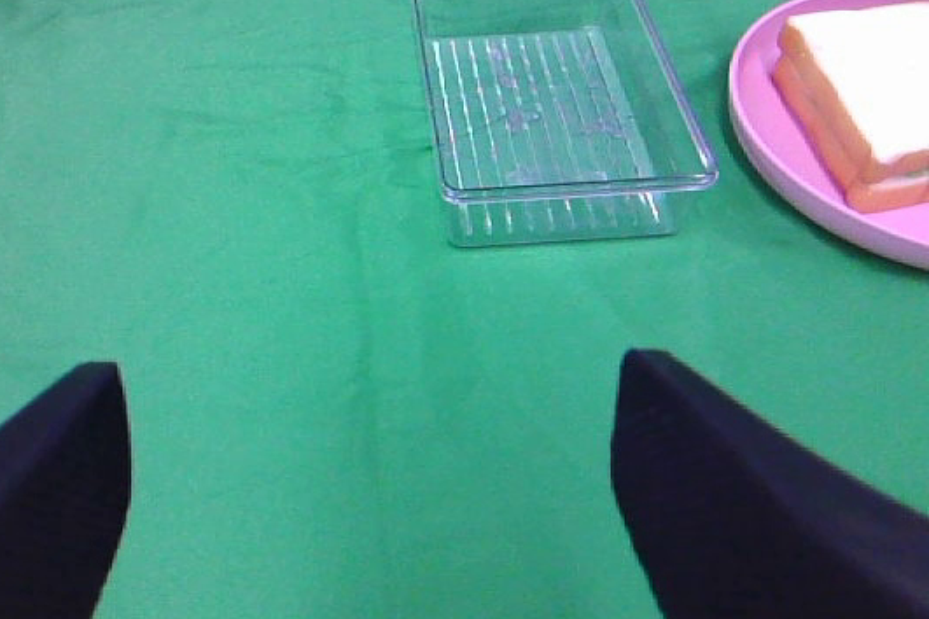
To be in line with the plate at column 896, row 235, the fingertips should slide 25.3 cm to the right.
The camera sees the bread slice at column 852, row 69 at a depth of 46.0 cm.
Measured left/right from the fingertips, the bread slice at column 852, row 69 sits 26.2 cm to the right.
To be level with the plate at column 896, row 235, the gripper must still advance 27.0 cm.
